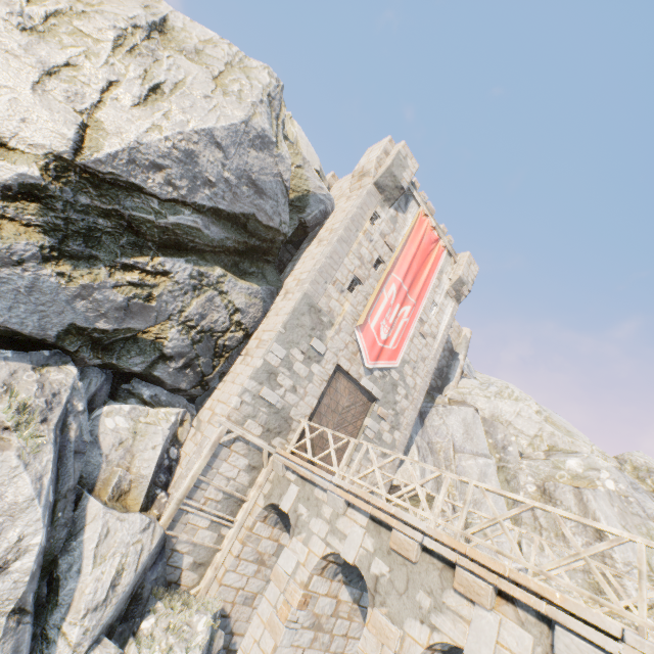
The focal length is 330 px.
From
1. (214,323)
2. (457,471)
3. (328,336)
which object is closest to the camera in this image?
(214,323)

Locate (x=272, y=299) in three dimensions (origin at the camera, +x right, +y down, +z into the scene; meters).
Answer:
(-2.28, -1.13, 13.66)

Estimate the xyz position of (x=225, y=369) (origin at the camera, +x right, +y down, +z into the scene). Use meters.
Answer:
(-3.80, 1.59, 12.23)

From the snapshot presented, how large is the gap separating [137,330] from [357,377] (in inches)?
334

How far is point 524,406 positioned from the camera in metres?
23.2

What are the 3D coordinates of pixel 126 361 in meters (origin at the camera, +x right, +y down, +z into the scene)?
(-5.94, 1.01, 9.68)

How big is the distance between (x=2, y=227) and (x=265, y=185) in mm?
7762

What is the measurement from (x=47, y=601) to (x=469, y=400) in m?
22.8

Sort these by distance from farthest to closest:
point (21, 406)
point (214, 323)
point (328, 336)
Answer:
point (328, 336) > point (214, 323) > point (21, 406)

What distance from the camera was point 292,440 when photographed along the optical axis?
1109 centimetres

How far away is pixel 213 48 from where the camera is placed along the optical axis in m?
12.4

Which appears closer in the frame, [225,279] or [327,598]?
[327,598]

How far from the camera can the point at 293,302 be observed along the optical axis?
12352 mm

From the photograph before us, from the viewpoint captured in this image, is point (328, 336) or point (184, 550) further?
point (328, 336)

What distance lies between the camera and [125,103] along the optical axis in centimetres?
871

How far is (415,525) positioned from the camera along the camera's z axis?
6.82m

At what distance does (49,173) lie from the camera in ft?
23.9

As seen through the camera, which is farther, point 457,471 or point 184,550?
point 457,471

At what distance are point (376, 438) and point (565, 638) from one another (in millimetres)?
10222

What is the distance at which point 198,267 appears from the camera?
10.6 metres

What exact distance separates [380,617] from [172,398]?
8.59 metres

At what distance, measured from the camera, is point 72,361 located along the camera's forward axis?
8.48 metres

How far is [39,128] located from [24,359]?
5.19m
